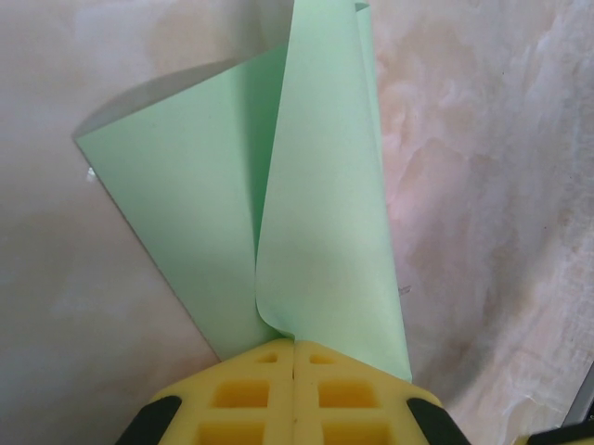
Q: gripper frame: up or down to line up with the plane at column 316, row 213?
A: Go up.
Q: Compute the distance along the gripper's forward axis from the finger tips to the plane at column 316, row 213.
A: I'd say 1.2 centimeters.
